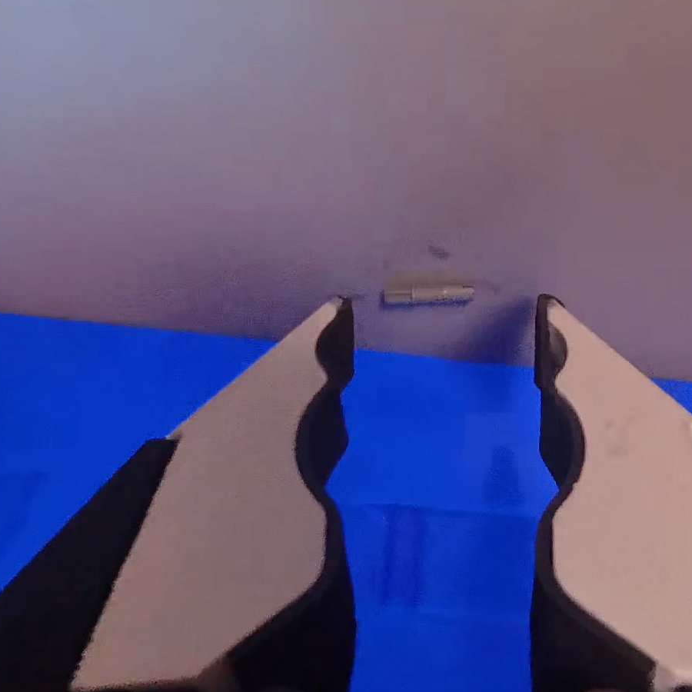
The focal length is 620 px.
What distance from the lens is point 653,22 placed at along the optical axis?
98 mm

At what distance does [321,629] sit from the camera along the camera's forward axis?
2.75 inches

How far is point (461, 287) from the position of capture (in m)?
0.160

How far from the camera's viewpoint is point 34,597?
0.251 feet

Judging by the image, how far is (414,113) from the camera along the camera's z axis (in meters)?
0.122

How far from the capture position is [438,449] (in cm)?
16.4

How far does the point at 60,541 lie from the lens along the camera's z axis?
8.3cm

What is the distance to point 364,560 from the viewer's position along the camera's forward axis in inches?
5.69
